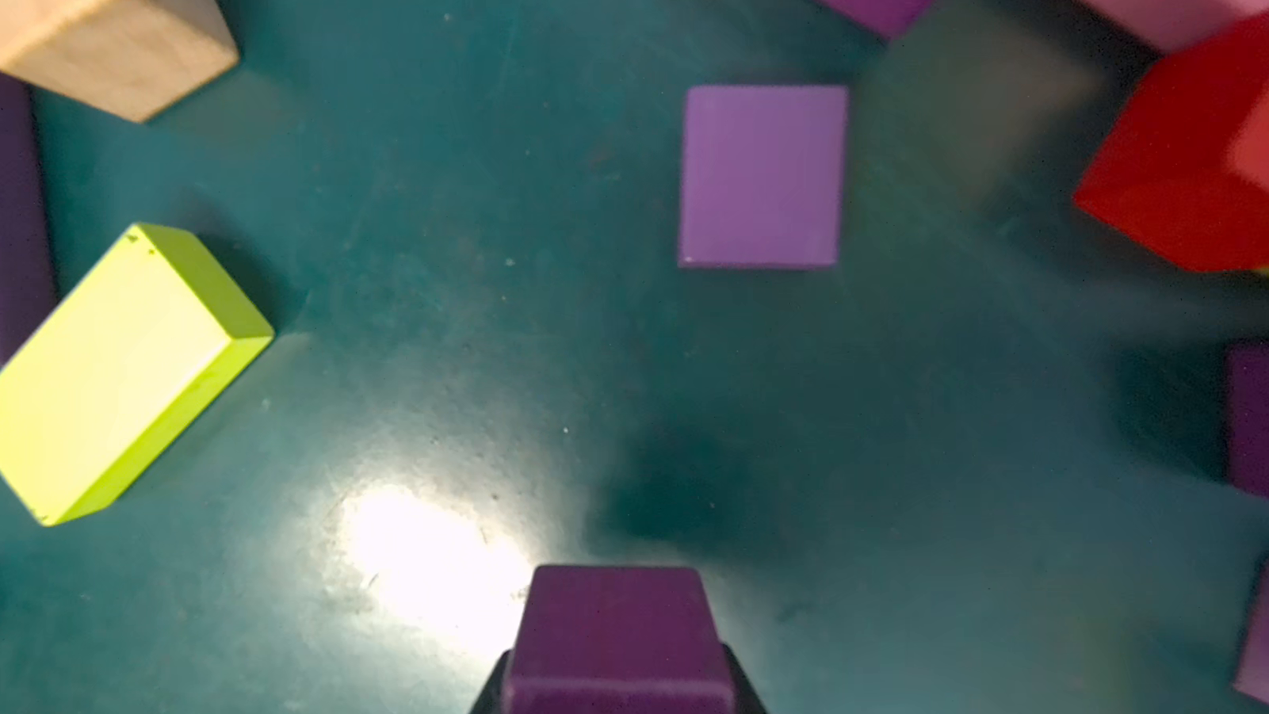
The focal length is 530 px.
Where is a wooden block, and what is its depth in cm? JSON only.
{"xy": [154, 333], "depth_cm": 11.0}
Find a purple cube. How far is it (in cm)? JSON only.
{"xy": [619, 686], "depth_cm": 6.9}
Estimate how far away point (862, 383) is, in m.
0.12
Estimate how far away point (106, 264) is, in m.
0.11
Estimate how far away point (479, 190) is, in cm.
11.7
